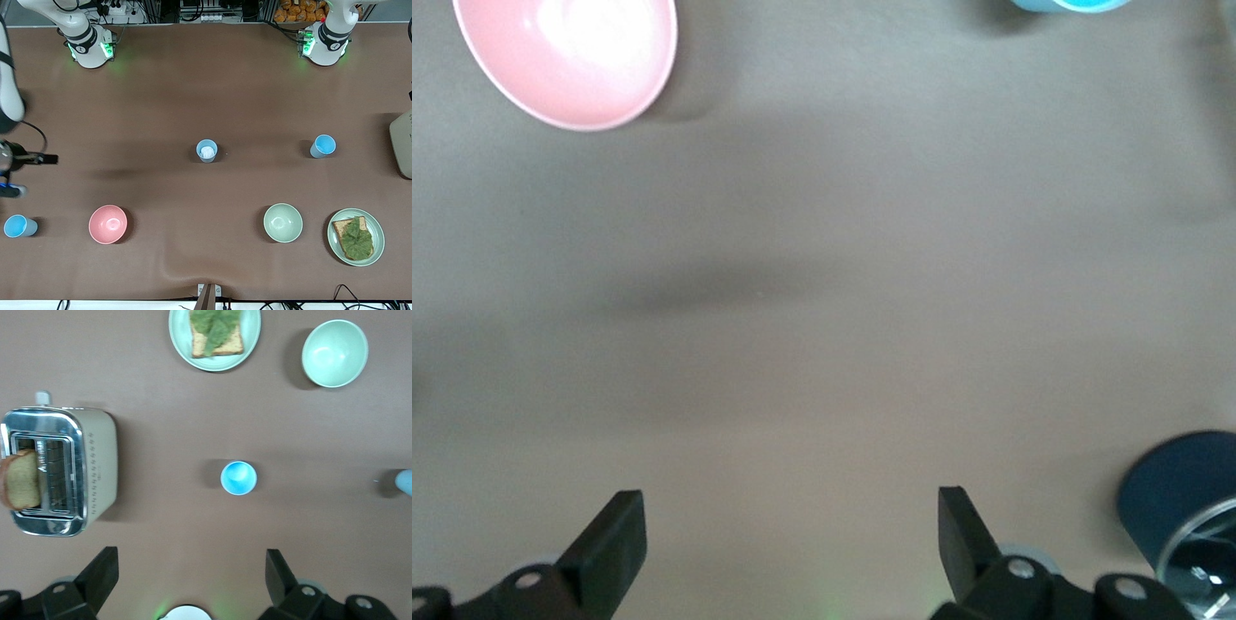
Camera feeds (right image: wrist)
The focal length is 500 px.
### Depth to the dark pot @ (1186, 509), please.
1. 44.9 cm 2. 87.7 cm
1

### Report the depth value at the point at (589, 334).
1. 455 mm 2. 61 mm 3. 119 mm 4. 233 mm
1

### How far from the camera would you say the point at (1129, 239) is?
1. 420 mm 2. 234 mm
1

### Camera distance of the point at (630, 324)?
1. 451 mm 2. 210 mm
1

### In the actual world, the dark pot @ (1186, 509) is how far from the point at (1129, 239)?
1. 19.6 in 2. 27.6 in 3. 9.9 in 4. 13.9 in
3

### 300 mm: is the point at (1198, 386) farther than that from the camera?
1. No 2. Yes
2

